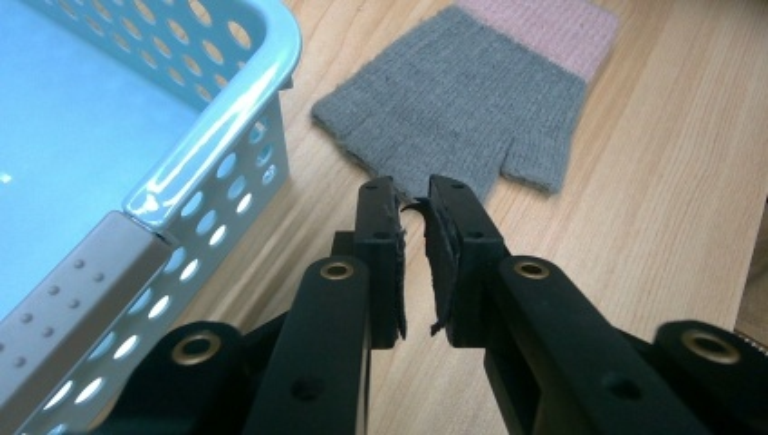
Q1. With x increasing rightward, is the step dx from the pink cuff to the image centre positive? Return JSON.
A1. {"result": "no"}

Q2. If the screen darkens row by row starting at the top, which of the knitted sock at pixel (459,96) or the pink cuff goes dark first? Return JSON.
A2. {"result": "the pink cuff"}

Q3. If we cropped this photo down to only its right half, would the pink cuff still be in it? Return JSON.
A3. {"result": "yes"}

